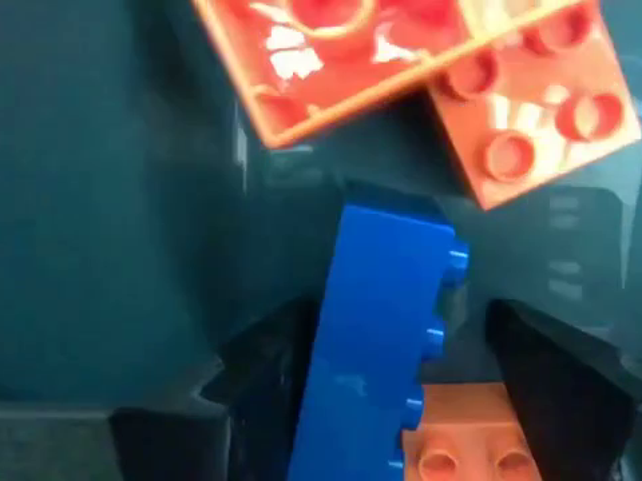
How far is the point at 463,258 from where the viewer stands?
0.254 ft

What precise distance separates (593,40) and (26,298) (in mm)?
139

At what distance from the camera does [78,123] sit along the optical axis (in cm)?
10.5

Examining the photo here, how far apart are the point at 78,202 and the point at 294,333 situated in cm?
6.4

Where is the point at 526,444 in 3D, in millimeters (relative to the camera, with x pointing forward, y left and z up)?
(87, -44, -43)

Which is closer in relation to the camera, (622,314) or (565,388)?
(565,388)

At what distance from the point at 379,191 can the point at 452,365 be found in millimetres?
49

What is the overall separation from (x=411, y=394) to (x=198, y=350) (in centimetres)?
5.8

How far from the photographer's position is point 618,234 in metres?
0.096

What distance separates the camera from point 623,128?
69 millimetres

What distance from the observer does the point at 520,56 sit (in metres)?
0.069

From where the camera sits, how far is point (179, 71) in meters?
0.100

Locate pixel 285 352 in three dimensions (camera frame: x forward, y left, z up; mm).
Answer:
(80, 6, -20)

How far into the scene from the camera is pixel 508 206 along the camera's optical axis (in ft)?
0.319

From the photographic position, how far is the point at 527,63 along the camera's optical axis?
6.9 cm

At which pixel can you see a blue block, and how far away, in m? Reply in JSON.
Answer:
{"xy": [377, 321], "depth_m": 0.078}

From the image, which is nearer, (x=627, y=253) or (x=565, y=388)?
(x=565, y=388)
